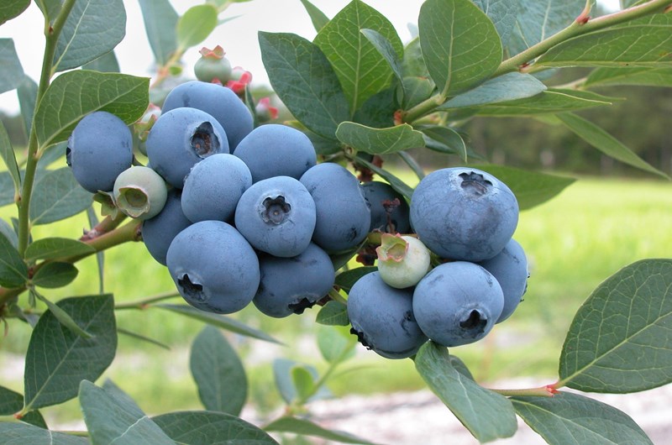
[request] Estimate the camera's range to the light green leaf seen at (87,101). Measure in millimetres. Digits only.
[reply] 167
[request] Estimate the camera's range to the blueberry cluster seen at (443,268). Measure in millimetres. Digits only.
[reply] 153
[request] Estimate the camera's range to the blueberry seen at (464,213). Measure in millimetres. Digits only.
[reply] 153
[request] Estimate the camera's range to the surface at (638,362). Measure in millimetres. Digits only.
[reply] 166
